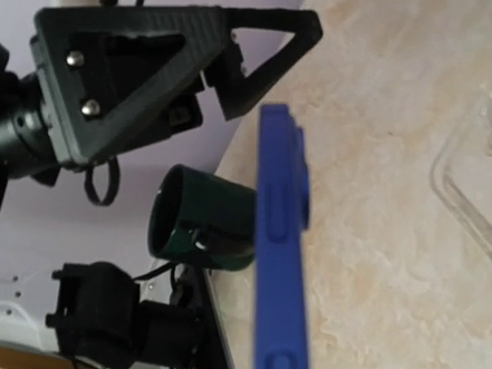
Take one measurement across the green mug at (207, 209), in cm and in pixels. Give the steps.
Physical span ≈ 8.2 cm
Edges: (196, 265), (214, 177)
Span in the image = sqrt((214 - 196)^2 + (265 - 177)^2) = 90 px
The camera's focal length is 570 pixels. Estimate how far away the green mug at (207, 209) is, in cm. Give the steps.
Depth = focal length * physical span / span in the image = 570 * 8.2 / 90 = 51.9 cm
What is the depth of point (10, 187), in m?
0.67
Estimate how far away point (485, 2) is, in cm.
34.6
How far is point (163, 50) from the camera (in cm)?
29.9
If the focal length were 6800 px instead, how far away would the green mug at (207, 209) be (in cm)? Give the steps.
Depth = focal length * physical span / span in the image = 6800 * 8.2 / 90 = 619.6 cm
